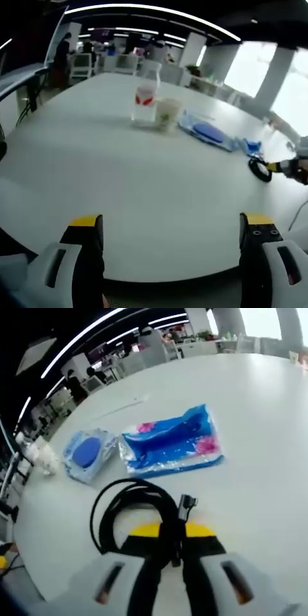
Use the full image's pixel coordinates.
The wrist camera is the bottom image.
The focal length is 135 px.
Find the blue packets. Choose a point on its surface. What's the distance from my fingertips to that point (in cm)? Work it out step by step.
Where the fingertips would meet: at (182, 518), depth: about 12.8 cm
Blue packets: at (171, 441), depth: about 18.4 cm
Ahead = object depth - fingertip depth = 18.4 - 12.8 = 5.6 cm
Right of the fingertips: about -1.0 cm
Down from the fingertips: about -8.5 cm
Distance = sqrt(ahead^2 + right^2 + down^2) = sqrt(5.6^2 + (-1.0)^2 + (-8.5)^2) = 10.2 cm
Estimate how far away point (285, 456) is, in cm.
12.9
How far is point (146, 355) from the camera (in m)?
0.895
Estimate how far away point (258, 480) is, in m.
0.127
